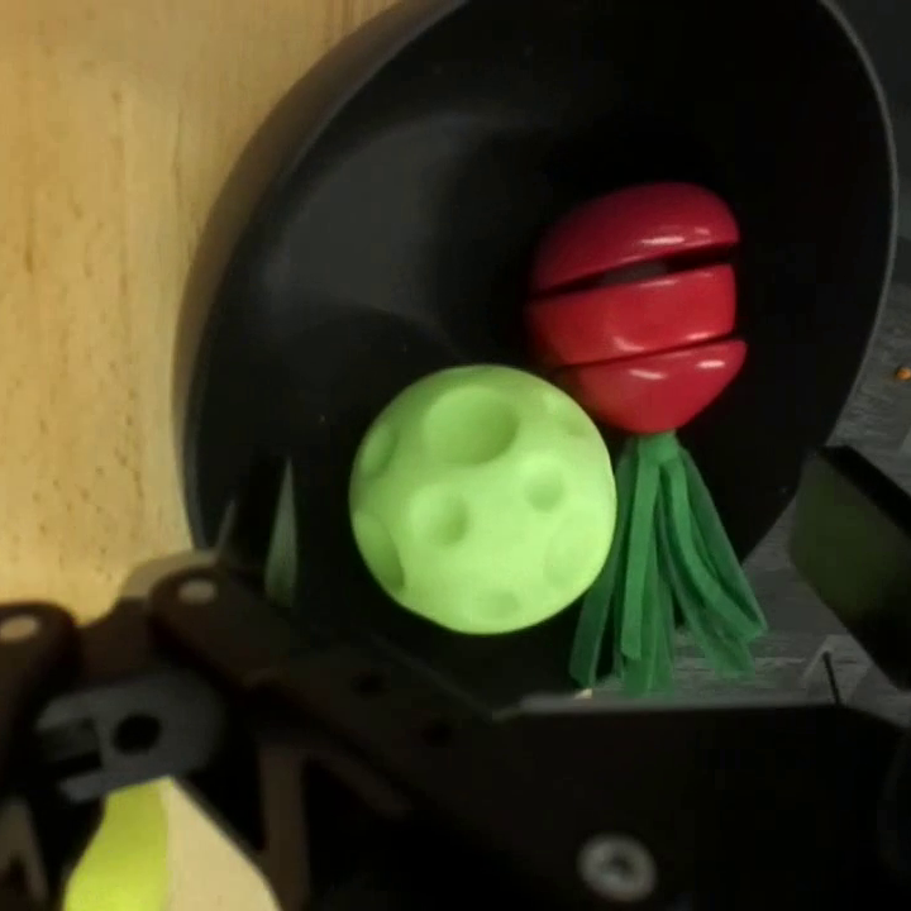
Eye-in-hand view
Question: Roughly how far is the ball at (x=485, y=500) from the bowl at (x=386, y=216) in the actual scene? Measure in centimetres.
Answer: They're about 7.4 centimetres apart.

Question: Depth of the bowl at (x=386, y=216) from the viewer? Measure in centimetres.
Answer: Roughly 22.3 centimetres.

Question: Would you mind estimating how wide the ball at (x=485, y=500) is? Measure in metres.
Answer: I'd estimate 0.063 metres.

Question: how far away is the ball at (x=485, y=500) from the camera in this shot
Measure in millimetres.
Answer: About 204 millimetres from the camera.

